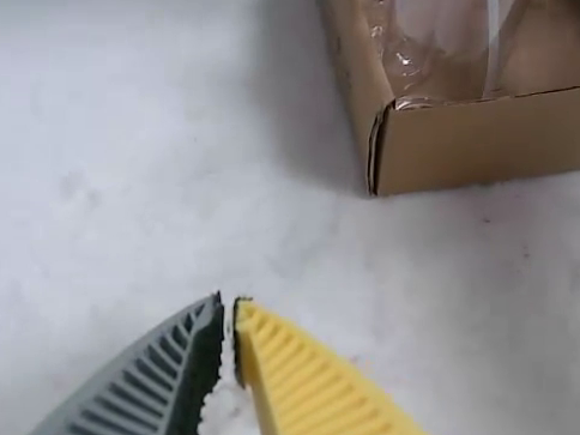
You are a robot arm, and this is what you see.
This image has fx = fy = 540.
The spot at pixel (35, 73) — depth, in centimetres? 25.5 centimetres
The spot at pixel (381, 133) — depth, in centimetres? 18.2 centimetres
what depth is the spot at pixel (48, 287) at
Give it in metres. 0.197 metres
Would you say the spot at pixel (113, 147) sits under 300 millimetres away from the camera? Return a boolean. true
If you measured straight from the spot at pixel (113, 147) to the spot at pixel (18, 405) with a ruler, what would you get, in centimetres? 10.8 centimetres
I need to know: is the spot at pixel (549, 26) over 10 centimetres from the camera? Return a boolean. true
